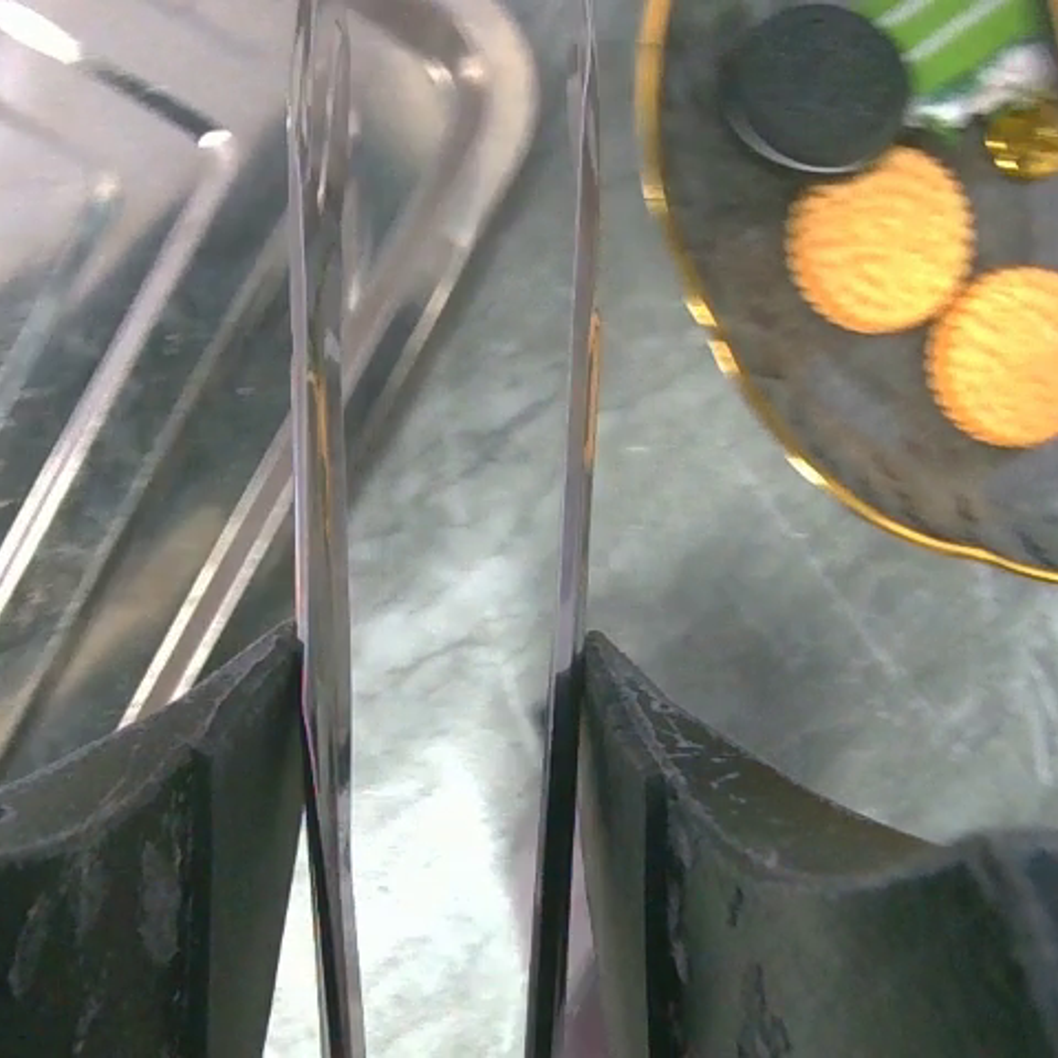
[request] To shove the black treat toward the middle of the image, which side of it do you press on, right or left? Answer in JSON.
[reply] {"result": "right"}
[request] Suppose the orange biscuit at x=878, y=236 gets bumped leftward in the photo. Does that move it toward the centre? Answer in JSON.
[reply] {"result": "yes"}
